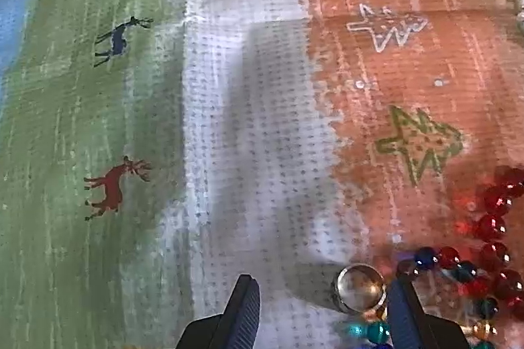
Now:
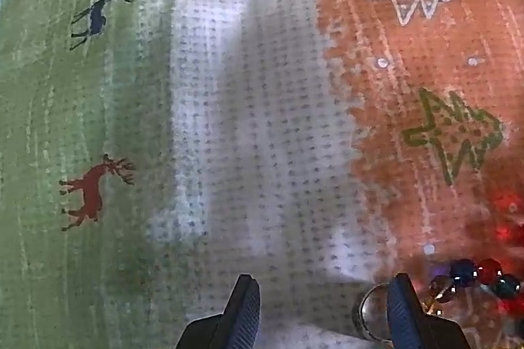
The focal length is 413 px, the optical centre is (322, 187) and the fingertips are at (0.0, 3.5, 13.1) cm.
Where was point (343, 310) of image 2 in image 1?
[323, 285]
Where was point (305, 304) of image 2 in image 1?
[292, 279]
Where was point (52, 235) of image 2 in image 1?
[76, 223]
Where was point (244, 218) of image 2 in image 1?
[242, 210]
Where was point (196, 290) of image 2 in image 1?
[201, 268]
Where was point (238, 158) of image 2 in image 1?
[238, 161]
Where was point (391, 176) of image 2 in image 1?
[365, 177]
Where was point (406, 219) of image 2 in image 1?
[377, 213]
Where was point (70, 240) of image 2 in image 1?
[92, 227]
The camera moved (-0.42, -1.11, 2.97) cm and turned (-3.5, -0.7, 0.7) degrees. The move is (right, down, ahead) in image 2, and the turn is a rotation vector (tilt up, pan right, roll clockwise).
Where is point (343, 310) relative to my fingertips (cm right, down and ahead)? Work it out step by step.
Match in image 1: (323, 285)
Lens distortion: small
With the camera's turn undone = (323, 285) rotated by (3.5, 0.7, -0.7) degrees = (329, 259)
Parallax in y = 259 - 310 = -51 px
Pixels from centre = 259 - 187 = 72 px
Depth = (focal length * move down - pixels from centre * move ahead) / parallax = (413 * (-1.11) - 72 * 2.97) / (-51) = (-458.43 - 213.84) / (-51) = -672.27 / (-51) = 13.2 cm
Right of the camera ≈ 0.7 cm
Down from the camera ≈ 4.1 cm
From the fingertips = (right, down, depth) - fingertips = (0.7, 4.1, 13.2) - (0.0, 3.5, 13.1) = (0.7, 0.6, 0.1) cm
Between the fingers? yes
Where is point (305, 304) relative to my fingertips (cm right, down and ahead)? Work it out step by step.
Match in image 1: (292, 279)
Lens distortion: small
With the camera's turn undone = (292, 279) rotated by (3.5, 0.7, -0.7) degrees = (298, 253)
Parallax in y = 253 - 304 = -51 px
Pixels from centre = 253 - 187 = 66 px
Depth = (focal length * move down - pixels from centre * move ahead) / parallax = (413 * (-1.11) - 66 * 2.97) / (-51) = (-458.43 - 196.02) / (-51) = -654.45 / (-51) = 12.8 cm
Right of the camera = (x - centre x) * depth / focal length = (305 - 322) * 12.8 / 413 = -0.5 cm
Down from the camera = (y - centre y) * depth / focal length = (304 - 187) * 12.8 / 413 = 3.6 cm
From the fingertips = (right, down, depth) - fingertips = (-0.5, 3.6, 12.8) - (0.0, 3.5, 13.1) = (-0.5, 0.1, -0.3) cm
Between the fingers? yes
